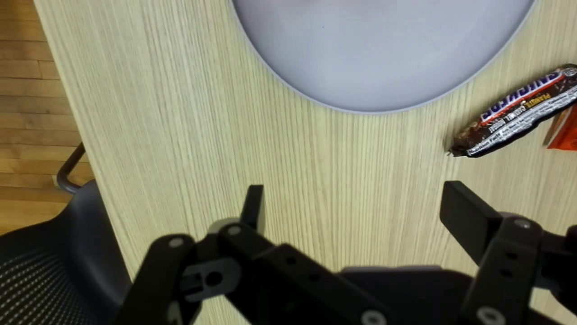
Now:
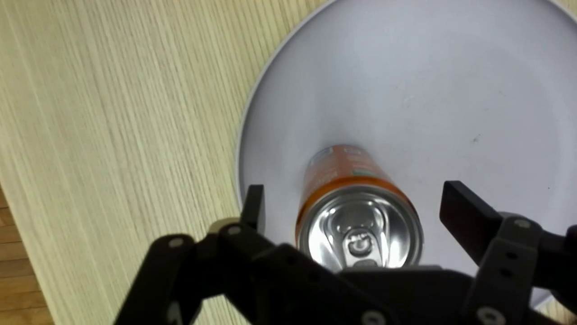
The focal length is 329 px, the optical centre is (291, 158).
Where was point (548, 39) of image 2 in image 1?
out of view
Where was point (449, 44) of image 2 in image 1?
out of view
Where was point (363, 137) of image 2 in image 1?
out of view
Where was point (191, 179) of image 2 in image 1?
out of view
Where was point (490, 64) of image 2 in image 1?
out of view
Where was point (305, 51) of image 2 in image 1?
out of view
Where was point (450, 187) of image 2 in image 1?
on the gripper
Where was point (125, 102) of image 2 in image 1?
out of view
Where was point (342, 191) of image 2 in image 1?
out of view
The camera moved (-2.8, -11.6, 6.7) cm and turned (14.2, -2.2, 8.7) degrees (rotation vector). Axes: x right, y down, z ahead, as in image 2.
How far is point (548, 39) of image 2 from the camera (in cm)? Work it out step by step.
Same point in image 1: out of view, so can't triangulate
Depth by eye ~ 21.6 cm
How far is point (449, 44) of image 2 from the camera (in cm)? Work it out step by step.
Same point in image 1: out of view, so can't triangulate
Depth by eye ~ 22.4 cm
